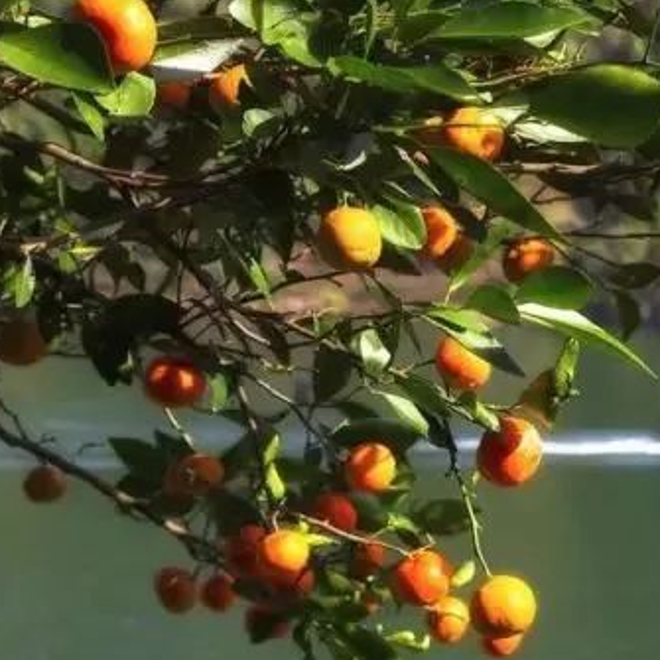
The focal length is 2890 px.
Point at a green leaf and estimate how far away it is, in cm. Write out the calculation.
Pixel: (509, 22)
Edges: (430, 34), (590, 16)
Size in the image = sqrt((590 - 430)**2 + (34 - 16)**2) = 161 px
Actual size ~ 9.5 cm
Depth = focal length * actual size / size in the image = 2890 * 9.5 / 161 = 170.5 cm
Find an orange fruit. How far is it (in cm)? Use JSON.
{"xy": [119, 24], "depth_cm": 177.7}
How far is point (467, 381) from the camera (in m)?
2.190
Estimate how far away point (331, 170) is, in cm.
185.9
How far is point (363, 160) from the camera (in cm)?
186.2
